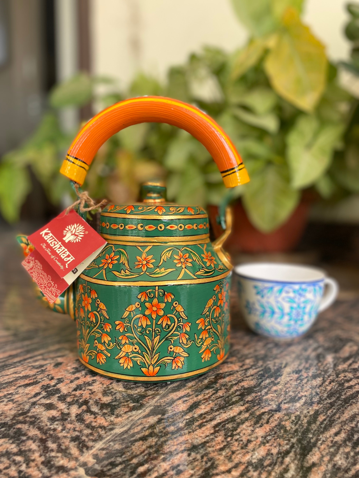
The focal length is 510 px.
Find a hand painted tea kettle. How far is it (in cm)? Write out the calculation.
Position in the image: (153, 263)
Edges: (151, 379), (157, 96)
Apparent span = √((157 - 151)² + (379 - 96)²) = 283 px
Physical span ≈ 21.5 cm
Distance = focal length × physical span / apparent span = 510 × 21.5 / 283 = 38.7 cm
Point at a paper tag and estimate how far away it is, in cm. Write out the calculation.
Position in the image: (61, 253)
Edges: (39, 287), (83, 220)
Apparent span = √((83 - 39)² + (287 - 220)²) = 80 px
Physical span ≈ 6.2 cm
Distance = focal length × physical span / apparent span = 510 × 6.2 / 80 = 39.5 cm
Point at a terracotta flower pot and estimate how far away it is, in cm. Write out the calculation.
Position in the image: (258, 238)
Edges: (213, 232), (303, 231)
Apparent span = √((303 - 213)² + (232 - 231)²) = 90 px
Physical span ≈ 15.4 cm
Distance = focal length × physical span / apparent span = 510 × 15.4 / 90 = 87.3 cm
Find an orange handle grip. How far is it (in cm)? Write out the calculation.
Position in the image: (154, 114)
Edges: (80, 132), (229, 139)
Apparent span = √((229 - 80)² + (139 - 132)²) = 149 px
Physical span ≈ 11.5 cm
Distance = focal length × physical span / apparent span = 510 × 11.5 / 149 = 39.4 cm
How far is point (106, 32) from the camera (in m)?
1.112
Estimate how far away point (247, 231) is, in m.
0.866
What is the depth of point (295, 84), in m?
0.653
